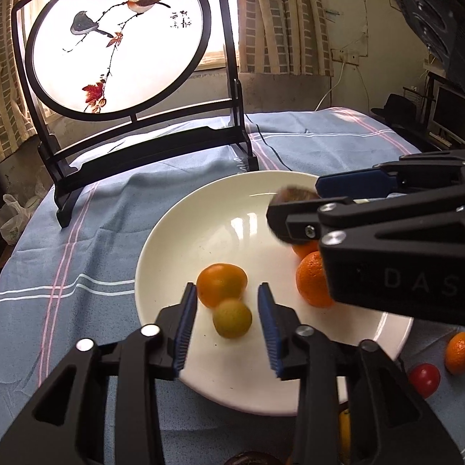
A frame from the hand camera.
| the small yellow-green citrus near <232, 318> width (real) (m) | 0.028 |
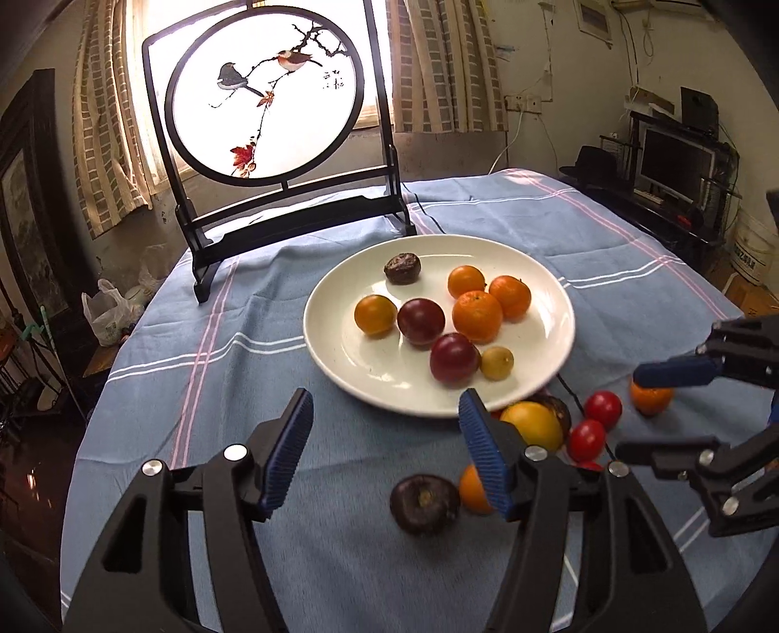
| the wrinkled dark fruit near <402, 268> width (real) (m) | 0.043 |
